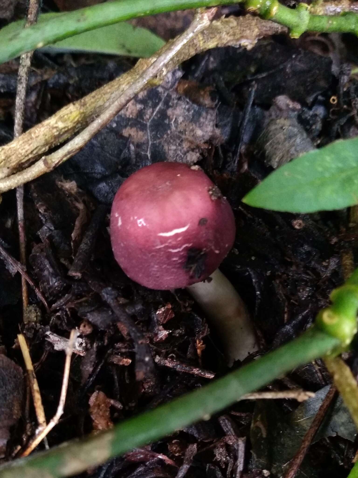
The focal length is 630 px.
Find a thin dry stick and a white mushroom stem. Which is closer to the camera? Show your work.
Thin dry stick: at (61, 400), depth ≈ 18.6 cm
White mushroom stem: at (226, 316), depth ≈ 22.5 cm
Depths: 18.6 < 22.5
Closer to the camera: thin dry stick
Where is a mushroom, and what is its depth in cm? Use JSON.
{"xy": [182, 244], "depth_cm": 18.7}
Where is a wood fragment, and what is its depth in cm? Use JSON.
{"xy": [33, 384], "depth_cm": 19.2}
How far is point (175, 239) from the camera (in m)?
0.186
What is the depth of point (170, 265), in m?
0.191
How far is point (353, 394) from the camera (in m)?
0.152
